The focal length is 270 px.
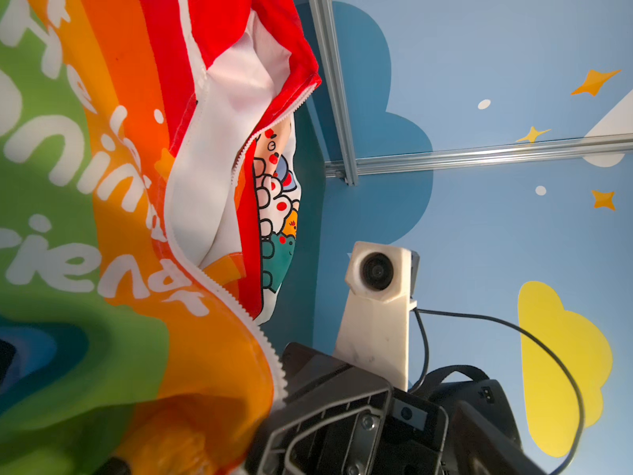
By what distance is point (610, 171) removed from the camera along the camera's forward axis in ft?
2.151

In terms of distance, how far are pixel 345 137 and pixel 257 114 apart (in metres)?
0.430

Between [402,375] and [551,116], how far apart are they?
2.448 ft

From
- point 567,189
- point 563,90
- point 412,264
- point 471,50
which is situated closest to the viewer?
point 412,264

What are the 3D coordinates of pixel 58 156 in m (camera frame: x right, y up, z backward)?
(-0.094, 0.027, -0.099)

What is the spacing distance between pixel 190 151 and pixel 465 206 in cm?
71.5

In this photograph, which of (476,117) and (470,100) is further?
(476,117)

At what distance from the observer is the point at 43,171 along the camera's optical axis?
95mm

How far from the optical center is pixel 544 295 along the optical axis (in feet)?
2.002

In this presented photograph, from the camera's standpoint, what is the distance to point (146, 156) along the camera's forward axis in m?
0.167

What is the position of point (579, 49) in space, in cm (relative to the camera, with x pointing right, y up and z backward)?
(46.8, 31.0, -49.8)

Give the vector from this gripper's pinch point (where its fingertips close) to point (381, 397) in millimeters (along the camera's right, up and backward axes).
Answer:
(33, -17, -39)

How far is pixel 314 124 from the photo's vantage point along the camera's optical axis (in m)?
0.702

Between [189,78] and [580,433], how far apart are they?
0.868m

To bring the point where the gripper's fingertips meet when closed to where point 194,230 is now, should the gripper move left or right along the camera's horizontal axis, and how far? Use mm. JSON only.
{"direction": "left", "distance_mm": 95}

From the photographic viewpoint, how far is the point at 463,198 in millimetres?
727

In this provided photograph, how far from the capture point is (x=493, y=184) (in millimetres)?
718

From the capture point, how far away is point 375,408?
12.3 centimetres

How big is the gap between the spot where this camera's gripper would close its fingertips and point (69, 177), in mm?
122

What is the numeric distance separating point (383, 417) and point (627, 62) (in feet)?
2.473

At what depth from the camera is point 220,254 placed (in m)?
0.230

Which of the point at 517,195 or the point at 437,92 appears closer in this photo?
the point at 437,92

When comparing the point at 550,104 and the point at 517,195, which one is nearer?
the point at 550,104

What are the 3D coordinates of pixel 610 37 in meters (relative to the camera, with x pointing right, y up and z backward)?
(0.497, 0.314, -0.476)

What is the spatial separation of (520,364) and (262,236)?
0.650m

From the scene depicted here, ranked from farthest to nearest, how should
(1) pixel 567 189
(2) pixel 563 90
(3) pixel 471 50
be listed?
(1) pixel 567 189
(2) pixel 563 90
(3) pixel 471 50

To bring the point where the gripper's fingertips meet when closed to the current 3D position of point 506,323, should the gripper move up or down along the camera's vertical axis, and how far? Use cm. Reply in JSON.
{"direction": "down", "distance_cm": 13.3}
